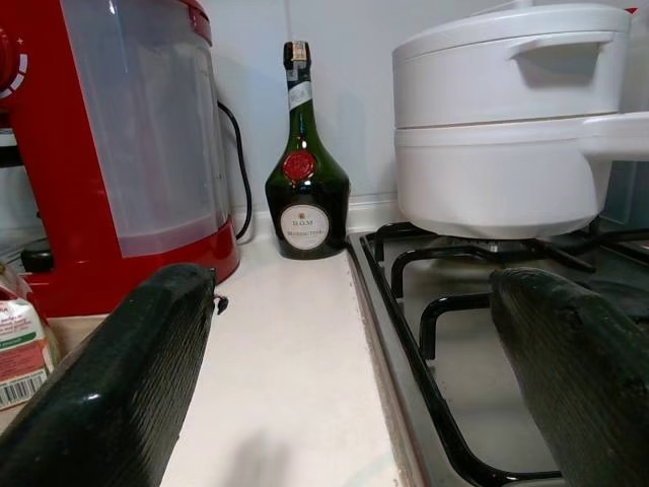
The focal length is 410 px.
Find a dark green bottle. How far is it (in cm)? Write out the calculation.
Position in the image: (307, 187)
Endpoints: (307, 44), (307, 258)
Size in the image = 258 - 44 = 214 px
True size ≈ 24.1 cm
Distance = focal length × true size / size in the image = 410 × 24.1 / 214 = 46.2 cm
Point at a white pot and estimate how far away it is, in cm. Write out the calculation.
Position in the image: (519, 180)
Endpoints: (521, 121), (529, 238)
Size in the image = √((529 - 521)² + (238 - 121)²) = 117 px
True size ≈ 9.5 cm
Distance = focal length × true size / size in the image = 410 × 9.5 / 117 = 33.3 cm
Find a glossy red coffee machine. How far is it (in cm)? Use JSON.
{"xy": [109, 93], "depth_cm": 33.4}
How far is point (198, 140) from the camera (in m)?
0.40
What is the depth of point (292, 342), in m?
0.30
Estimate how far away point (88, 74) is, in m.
0.33
